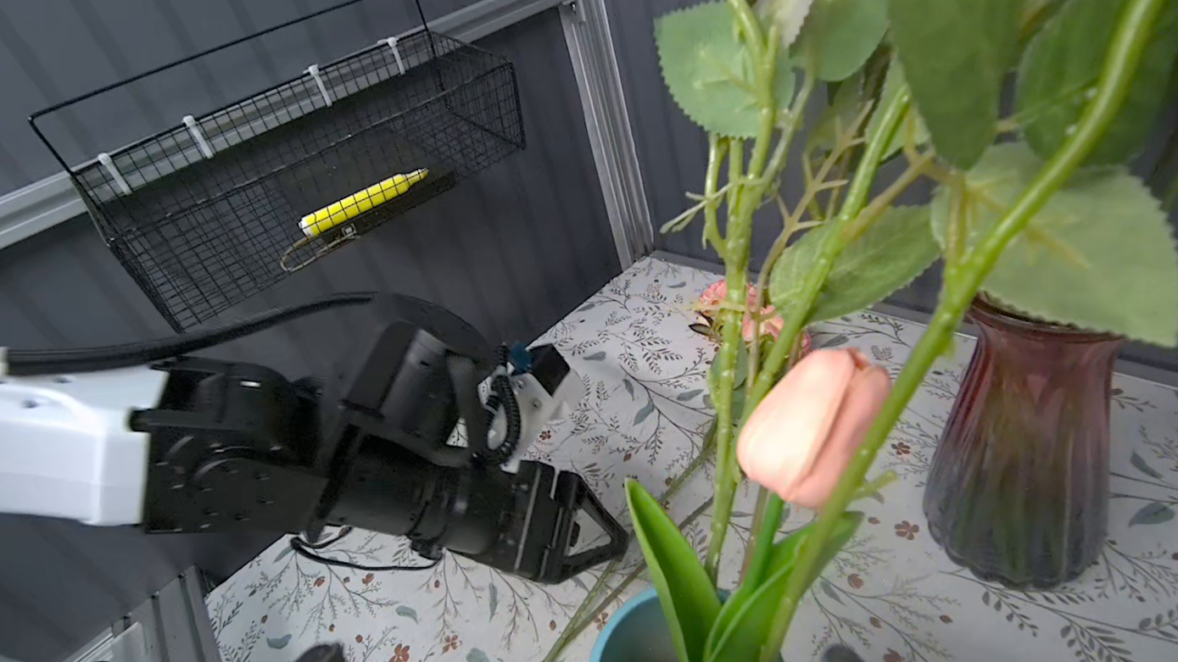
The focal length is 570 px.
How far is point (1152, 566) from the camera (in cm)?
38.3
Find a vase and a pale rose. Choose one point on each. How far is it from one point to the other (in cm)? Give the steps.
Vase: at (1018, 465), depth ≈ 33.6 cm
Pale rose: at (804, 431), depth ≈ 16.1 cm
Offset in the image plane ≈ 19.9 cm
Depth offset = 33.6 - 16.1 = 17.5 cm
Distance = sqrt(offset in the image plane^2 + depth offset^2) = sqrt(19.9^2 + 17.5^2) = 26.5 cm
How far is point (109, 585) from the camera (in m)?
0.610
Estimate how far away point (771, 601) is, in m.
0.188
